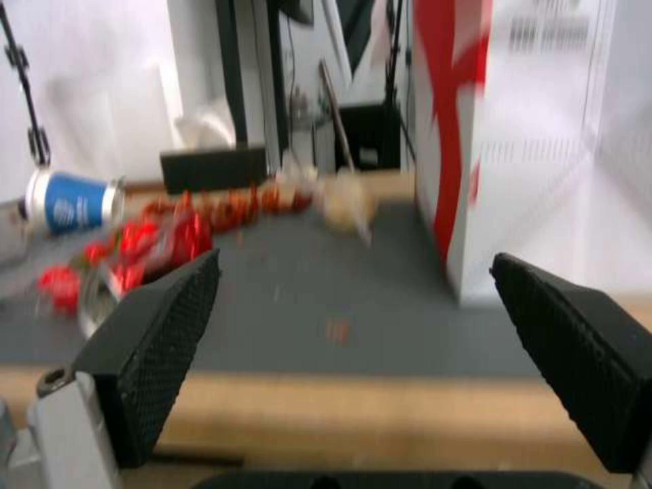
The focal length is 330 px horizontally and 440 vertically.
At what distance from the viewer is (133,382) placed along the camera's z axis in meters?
0.07

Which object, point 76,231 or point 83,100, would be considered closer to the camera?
point 76,231

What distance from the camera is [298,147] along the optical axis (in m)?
1.84

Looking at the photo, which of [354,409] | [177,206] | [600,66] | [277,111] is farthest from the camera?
[277,111]

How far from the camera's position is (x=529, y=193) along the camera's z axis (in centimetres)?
24.9

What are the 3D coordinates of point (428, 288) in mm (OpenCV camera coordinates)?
(98, 32, 305)

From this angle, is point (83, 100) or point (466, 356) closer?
point (466, 356)

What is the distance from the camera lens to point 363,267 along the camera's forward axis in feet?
1.17

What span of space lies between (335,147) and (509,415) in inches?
104.10

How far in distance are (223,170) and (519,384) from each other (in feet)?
2.26

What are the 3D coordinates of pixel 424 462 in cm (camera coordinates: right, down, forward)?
(5.5, 9.0, 17.9)

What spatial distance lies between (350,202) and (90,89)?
2.680 feet

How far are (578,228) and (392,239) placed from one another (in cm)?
20.1

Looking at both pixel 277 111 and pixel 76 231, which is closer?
pixel 76 231

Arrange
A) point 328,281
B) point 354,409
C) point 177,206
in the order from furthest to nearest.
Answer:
point 177,206 > point 328,281 > point 354,409

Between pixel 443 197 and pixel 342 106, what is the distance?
2462 mm

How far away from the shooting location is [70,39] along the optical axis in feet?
2.77

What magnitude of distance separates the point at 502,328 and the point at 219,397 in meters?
0.21

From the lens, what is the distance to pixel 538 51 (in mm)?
231

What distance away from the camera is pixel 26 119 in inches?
35.73

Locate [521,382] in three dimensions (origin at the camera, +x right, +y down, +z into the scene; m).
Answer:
(0.122, 0.064, 0.200)

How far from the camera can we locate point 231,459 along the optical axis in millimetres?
202

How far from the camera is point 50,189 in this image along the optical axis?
0.54 metres
